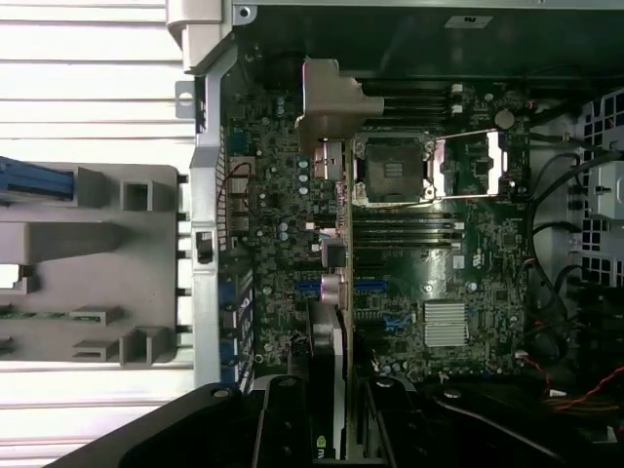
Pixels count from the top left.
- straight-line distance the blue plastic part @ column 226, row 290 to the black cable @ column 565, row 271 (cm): 33.3
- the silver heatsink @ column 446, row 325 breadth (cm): 4.2
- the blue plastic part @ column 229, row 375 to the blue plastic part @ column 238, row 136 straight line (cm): 22.4
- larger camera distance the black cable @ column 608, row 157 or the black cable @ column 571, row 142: black cable @ column 571, row 142
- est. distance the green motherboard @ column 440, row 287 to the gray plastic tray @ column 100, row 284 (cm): 35.5
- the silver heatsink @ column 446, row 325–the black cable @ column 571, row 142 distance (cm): 23.7
